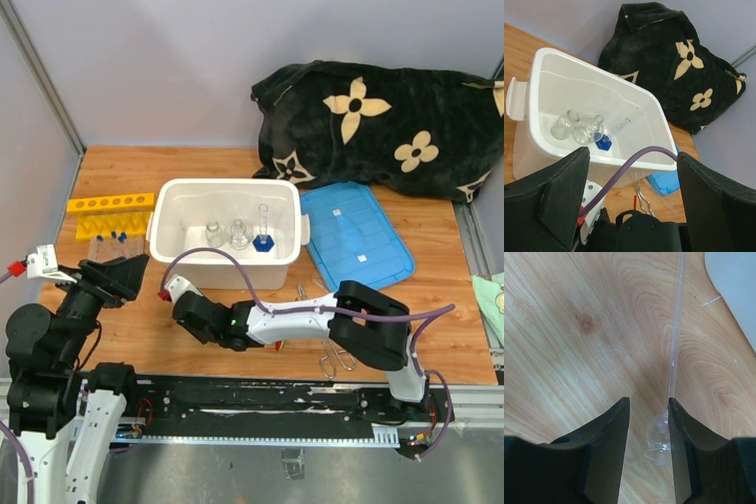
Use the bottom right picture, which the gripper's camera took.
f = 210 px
Relative to the jaws, the side-to-side position of the long thin stem at (674, 346) is 2.0 centimeters right.
Depth-wise, along the approach, the long thin stem at (674, 346) lies in front of the fingers by 4.4 centimeters.
